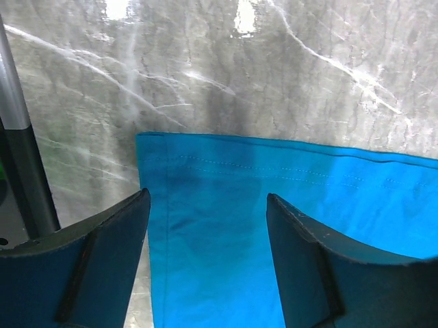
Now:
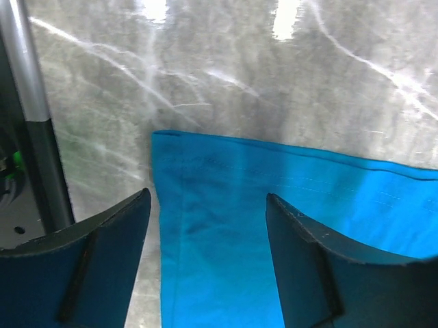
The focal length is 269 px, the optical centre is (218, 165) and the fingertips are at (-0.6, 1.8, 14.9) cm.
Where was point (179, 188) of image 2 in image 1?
[165, 187]
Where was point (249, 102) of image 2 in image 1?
[227, 100]
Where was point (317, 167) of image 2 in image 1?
[291, 157]
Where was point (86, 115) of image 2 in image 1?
[68, 120]
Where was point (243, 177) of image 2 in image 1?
[226, 171]
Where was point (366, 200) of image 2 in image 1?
[335, 183]
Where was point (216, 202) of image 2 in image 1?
[200, 197]
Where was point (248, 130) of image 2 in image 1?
[227, 126]
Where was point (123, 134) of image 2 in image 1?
[107, 138]
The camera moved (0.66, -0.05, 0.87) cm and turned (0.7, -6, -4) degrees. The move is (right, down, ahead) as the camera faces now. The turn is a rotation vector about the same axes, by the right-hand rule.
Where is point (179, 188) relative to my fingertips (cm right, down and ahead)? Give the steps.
Match in image 1: (165, 187)
Lens distortion: small
Corrected for the turn = (165, 187) rotated by (-0.7, 6, 4) degrees = (192, 187)
Parallax in x = 192 - 179 = 13 px
Pixels from centre = 192 - 218 = -26 px
Depth = (focal length · move right - pixels from centre · move ahead) / parallax = (269 · 0.66 - (-26) · 0.87) / 13 = (177.54 - (-22.62)) / 13 = 200.16 / 13 = 15.4 cm
Right of the camera = (x - centre x) · depth / focal length = (179 - 218) · 15.4 / 269 = -2.2 cm
Down from the camera = (y - centre y) · depth / focal length = (188 - 165) · 15.4 / 269 = 1.3 cm
Offset = (right, down, depth) - fingertips = (-2.2, 1.3, 15.4) - (-0.6, 1.8, 14.9) = (-1.6, -0.5, 0.5) cm
Between the fingers? maybe
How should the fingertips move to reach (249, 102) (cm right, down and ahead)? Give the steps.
Match in image 1: (227, 100)
Lens distortion: small
Corrected for the turn = (227, 100) rotated by (-0.7, 6, 4) degrees = (260, 105)
Parallax in x = 260 - 249 = 11 px
Pixels from centre = 260 - 218 = 42 px
Depth = (focal length · move right - pixels from centre · move ahead) / parallax = (269 · 0.66 - 42 · 0.87) / 11 = (177.54 - 36.54) / 11 = 141 / 11 = 12.8 cm
Right of the camera = (x - centre x) · depth / focal length = (249 - 218) · 12.8 / 269 = 1.5 cm
Down from the camera = (y - centre y) · depth / focal length = (102 - 165) · 12.8 / 269 = -3.0 cm
Offset = (right, down, depth) - fingertips = (1.5, -3.0, 12.8) - (-0.6, 1.8, 14.9) = (2.1, -4.8, -2.1) cm
Between the fingers? no
